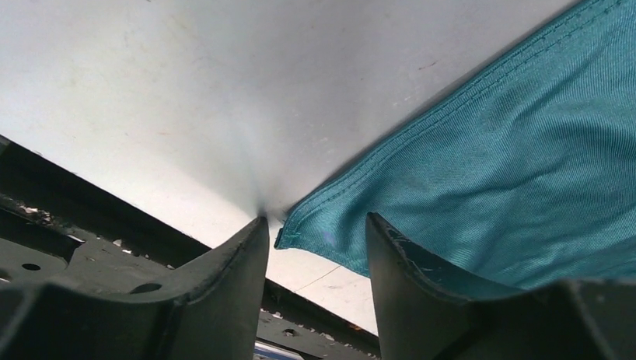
How far into the scene is the point at column 416, row 135, counting from the camera (cm)?
11.9 cm

I'd like to know the distance between the point at column 298, row 200 and the point at column 416, row 135. In cm, please.
5.4 cm

If you measured straight from the point at column 518, row 308 to the point at column 295, row 346 with a ruler, what would you get (cm)?
29.7 cm

Determine the distance from the point at column 163, row 76 to the point at column 272, row 260. In cm, please.
11.2 cm

Guess how far the point at column 518, row 308 is from the lens. In cm, please.
3.6 cm

